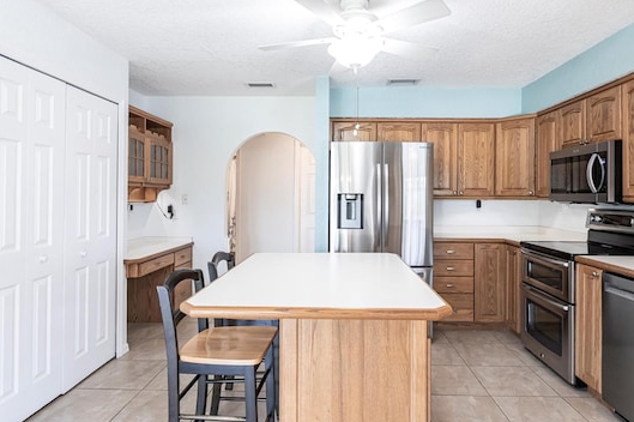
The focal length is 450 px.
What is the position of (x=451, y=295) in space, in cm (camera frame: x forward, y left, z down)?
(424, -129, 81)

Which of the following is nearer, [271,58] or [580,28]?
[580,28]

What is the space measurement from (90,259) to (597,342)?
11.1ft

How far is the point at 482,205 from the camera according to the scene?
15.8ft

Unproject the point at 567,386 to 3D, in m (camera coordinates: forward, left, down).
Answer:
(2.97, -1.70, 1.19)

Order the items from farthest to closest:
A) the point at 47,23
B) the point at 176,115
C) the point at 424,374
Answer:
the point at 176,115
the point at 47,23
the point at 424,374

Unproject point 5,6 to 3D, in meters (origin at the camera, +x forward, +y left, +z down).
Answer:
(2.46, 1.68, -1.10)

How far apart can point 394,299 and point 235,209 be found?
511 centimetres

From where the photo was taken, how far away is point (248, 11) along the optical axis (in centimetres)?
280

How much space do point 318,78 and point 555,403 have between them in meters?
3.26

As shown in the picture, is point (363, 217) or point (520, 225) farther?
point (520, 225)

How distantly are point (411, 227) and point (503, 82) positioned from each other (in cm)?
181

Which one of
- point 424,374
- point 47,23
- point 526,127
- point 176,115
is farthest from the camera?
point 176,115

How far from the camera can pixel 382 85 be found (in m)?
4.57

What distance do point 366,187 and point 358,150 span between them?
0.34 metres

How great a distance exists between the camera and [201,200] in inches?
203

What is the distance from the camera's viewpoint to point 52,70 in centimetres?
279

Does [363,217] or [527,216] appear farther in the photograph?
[527,216]

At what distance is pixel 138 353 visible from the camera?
3.72 meters

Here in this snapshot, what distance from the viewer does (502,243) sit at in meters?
4.21

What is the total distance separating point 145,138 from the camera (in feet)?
14.3

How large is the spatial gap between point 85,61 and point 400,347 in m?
2.88

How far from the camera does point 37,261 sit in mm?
2665
